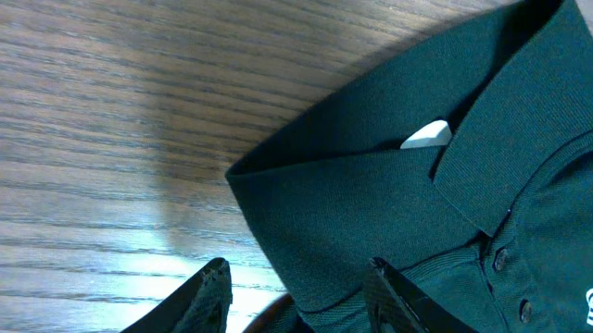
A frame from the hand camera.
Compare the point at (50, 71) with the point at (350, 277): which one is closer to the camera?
The point at (50, 71)

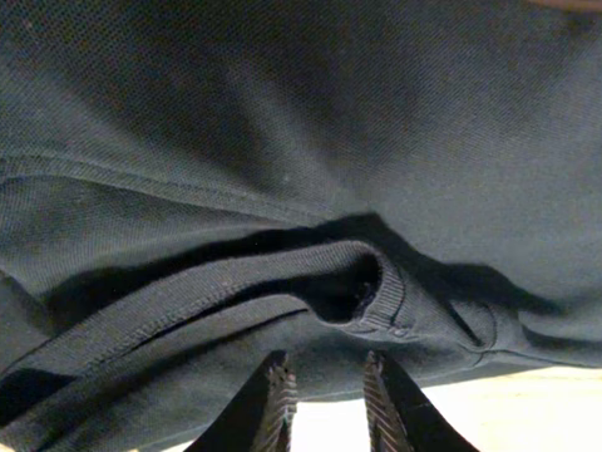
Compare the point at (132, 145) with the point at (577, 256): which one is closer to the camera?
The point at (132, 145)

